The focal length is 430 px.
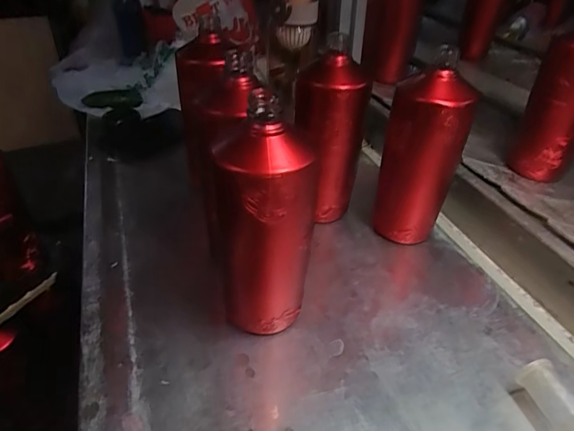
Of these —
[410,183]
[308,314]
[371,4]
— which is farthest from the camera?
[371,4]

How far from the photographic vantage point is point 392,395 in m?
0.362

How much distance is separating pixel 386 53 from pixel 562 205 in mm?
493

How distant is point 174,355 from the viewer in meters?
0.377

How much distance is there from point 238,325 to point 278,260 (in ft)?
0.308

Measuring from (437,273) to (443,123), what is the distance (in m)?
0.172

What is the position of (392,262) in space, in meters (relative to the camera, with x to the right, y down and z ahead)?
(0.125, 0.056, 0.505)

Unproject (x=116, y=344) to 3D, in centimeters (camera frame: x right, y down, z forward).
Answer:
(-15.3, 11.6, 38.3)

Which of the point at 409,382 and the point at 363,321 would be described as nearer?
the point at 409,382

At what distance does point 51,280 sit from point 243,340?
376mm

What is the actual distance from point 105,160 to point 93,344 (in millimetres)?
343

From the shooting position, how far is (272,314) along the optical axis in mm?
379

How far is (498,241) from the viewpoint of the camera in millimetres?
542

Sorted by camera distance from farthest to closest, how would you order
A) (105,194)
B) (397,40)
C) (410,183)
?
(397,40) > (105,194) > (410,183)

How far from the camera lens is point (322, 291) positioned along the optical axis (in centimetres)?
45.0

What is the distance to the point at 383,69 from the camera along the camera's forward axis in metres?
0.906

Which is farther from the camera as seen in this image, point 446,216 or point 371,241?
point 446,216

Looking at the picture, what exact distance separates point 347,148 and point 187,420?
32.9 centimetres

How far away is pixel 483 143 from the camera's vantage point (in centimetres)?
73.7

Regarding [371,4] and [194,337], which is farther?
[371,4]

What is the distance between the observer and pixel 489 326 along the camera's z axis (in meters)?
0.424

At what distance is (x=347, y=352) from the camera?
0.388m

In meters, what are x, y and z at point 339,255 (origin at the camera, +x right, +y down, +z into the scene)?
(0.063, 0.048, 0.508)
